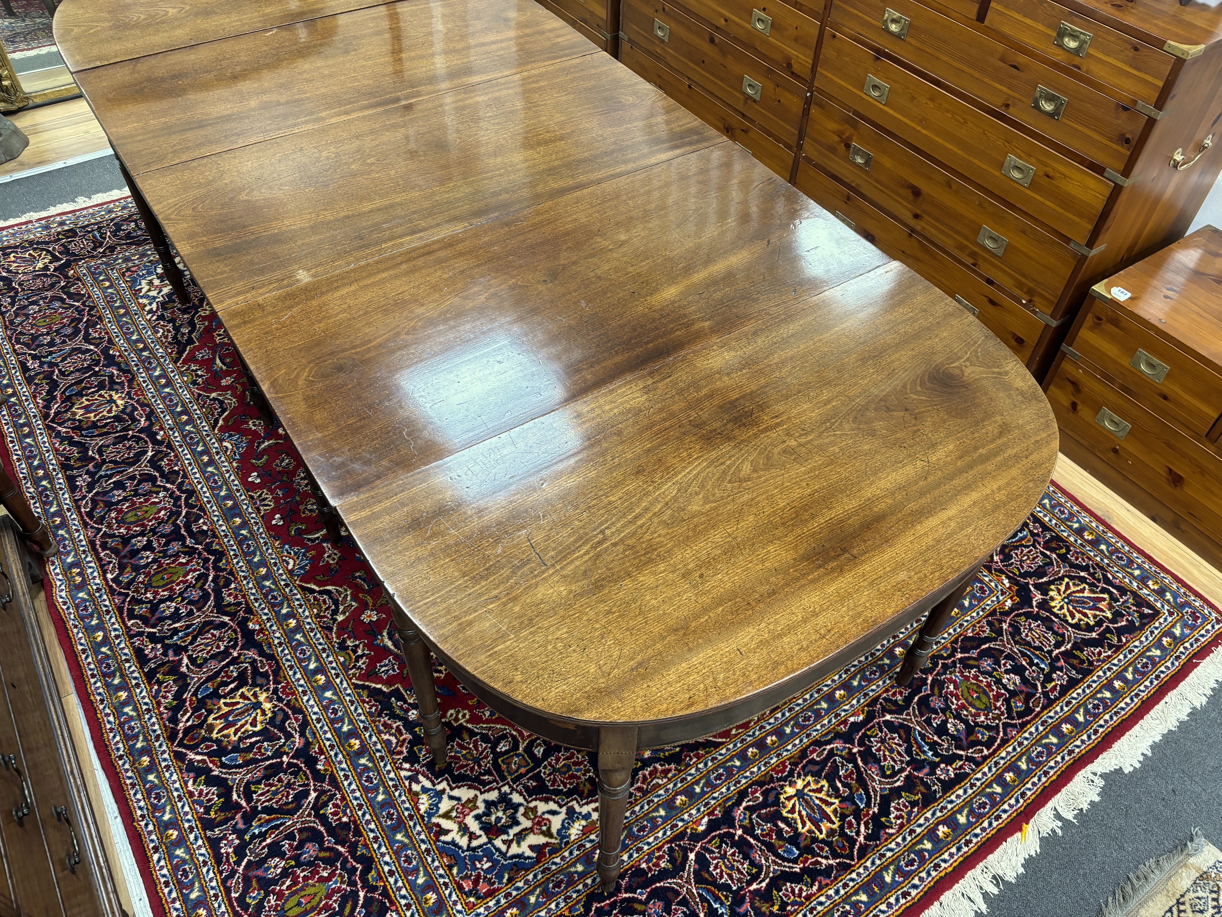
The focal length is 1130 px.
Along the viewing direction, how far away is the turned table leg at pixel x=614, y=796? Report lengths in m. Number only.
3.12
